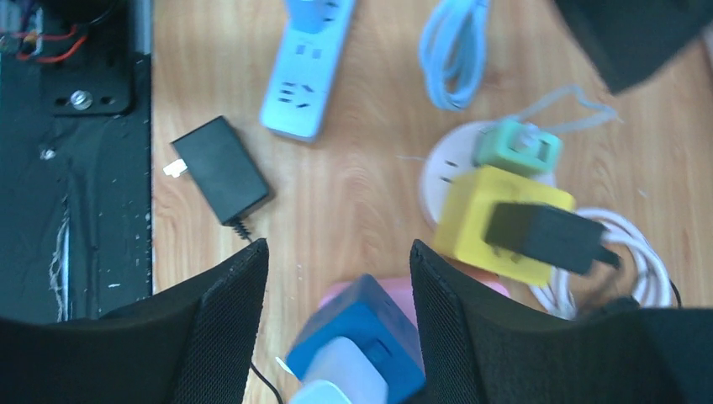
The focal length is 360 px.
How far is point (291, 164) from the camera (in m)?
0.298
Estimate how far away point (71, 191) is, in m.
0.289
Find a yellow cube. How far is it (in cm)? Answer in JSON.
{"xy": [486, 187], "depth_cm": 21.1}
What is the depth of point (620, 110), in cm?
30.8
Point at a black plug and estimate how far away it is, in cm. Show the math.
Location: (546, 233)
Edges: (548, 263), (565, 210)
Span in the image = √((565 − 548)² + (263 − 210)²) = 56 px
Physical span ≈ 2.5 cm
Distance from the camera = focal length × physical span ÷ span in the image = 360 × 2.5 ÷ 56 = 16.1 cm
